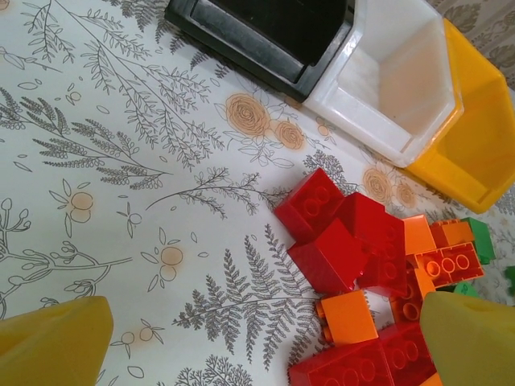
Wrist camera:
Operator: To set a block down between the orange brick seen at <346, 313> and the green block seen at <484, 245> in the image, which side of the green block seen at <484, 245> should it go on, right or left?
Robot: Left.
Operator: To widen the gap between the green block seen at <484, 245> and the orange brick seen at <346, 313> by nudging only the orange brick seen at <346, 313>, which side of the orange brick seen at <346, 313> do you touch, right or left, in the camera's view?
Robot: Right.
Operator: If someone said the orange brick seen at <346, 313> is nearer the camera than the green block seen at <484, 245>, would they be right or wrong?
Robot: Right.
